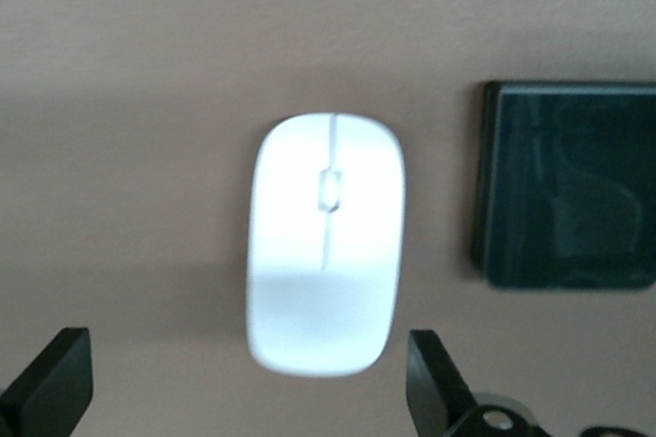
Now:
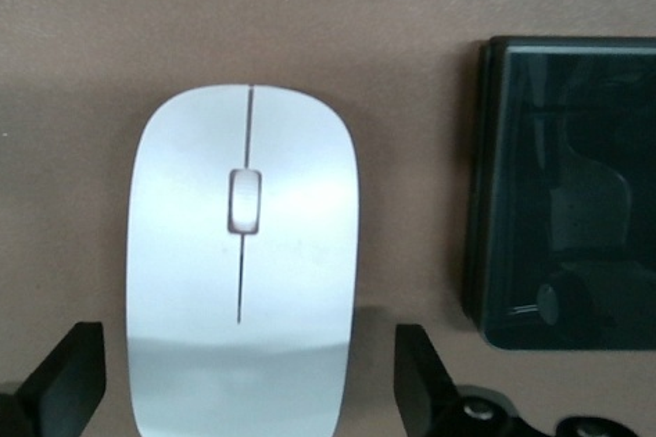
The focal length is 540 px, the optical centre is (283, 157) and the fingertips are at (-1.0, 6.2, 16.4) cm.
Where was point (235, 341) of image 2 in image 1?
[320, 281]
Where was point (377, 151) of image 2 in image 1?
[413, 155]
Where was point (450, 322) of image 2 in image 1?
[462, 275]
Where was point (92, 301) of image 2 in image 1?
[212, 254]
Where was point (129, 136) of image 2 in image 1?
[247, 146]
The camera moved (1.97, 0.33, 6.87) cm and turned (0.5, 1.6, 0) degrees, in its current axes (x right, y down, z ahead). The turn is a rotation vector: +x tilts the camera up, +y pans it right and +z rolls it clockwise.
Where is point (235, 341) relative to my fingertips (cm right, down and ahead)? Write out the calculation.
Same point in image 1: (320, 281)
Lens distortion: small
Corrected for the turn = (320, 281) rotated by (-0.5, -1.6, 0) degrees = (305, 286)
Parallax in x = 305 - 235 = 70 px
Pixels from centre = 305 - 283 = 22 px
Depth = (focal length · move right - pixels from centre · move ahead) / parallax = (540 · 1.97 - 22 · 6.87) / 70 = (1063.8 - 151.14) / 70 = 912.66 / 70 = 13.0 cm
Right of the camera = (x - centre x) · depth / focal length = (235 - 283) · 13.0 / 540 = -1.2 cm
Down from the camera = (y - centre y) · depth / focal length = (341 - 157) · 13.0 / 540 = 4.4 cm
From the fingertips = (right, down, depth) - fingertips = (-1.2, 4.4, 13.0) - (-1.0, 6.2, 16.4) = (-0.2, -1.8, -3.4) cm
Between the fingers? no
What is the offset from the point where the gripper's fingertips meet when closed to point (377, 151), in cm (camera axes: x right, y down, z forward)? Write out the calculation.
Same point in image 1: (413, 155)
Lens distortion: small
Corrected for the turn = (413, 155) rotated by (-0.5, -1.6, 0) degrees = (397, 160)
Parallax in x = 397 - 377 = 20 px
Pixels from centre = 397 - 283 = 114 px
Depth = (focal length · move right - pixels from centre · move ahead) / parallax = (540 · 1.97 - 114 · 6.87) / 20 = (1063.8 - 783.18) / 20 = 280.62 / 20 = 14.0 cm
Right of the camera = (x - centre x) · depth / focal length = (377 - 283) · 14.0 / 540 = 2.4 cm
Down from the camera = (y - centre y) · depth / focal length = (151 - 157) · 14.0 / 540 = -0.2 cm
From the fingertips = (right, down, depth) - fingertips = (2.4, -0.2, 14.0) - (-1.0, 6.2, 16.4) = (3.4, -6.4, -2.4) cm
Between the fingers? no
